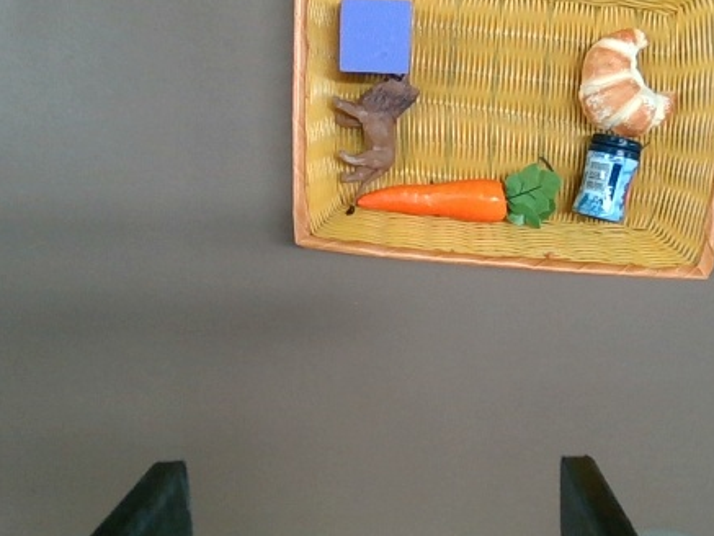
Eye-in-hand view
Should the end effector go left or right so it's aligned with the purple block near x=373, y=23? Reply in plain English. From what I can see, left.
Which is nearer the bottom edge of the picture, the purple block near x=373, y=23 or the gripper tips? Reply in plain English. The gripper tips are nearer the bottom of the picture than the purple block near x=373, y=23.
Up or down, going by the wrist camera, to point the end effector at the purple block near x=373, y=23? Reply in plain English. Up, in the image.
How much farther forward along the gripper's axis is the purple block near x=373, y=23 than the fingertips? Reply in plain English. Still 39.7cm.
